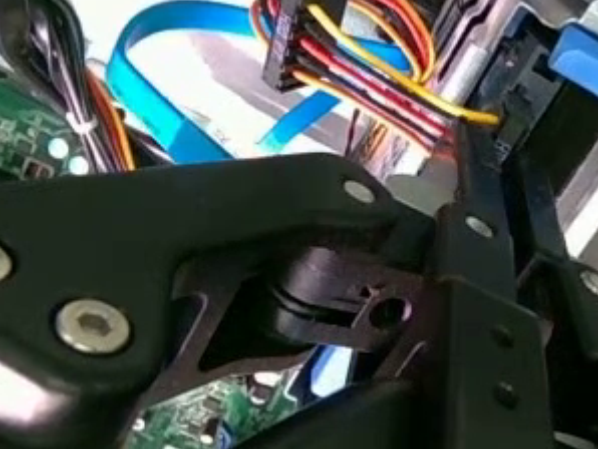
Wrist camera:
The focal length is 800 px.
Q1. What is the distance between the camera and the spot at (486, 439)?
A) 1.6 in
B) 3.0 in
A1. B) 3.0 in

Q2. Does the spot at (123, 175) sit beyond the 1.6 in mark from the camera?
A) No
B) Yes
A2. B) Yes

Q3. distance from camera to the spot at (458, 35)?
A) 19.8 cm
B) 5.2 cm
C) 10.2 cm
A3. A) 19.8 cm

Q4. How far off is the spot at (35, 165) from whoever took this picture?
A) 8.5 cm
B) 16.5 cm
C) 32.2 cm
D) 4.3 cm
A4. C) 32.2 cm

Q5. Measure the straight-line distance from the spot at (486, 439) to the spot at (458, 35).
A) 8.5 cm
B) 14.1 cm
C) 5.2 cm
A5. B) 14.1 cm

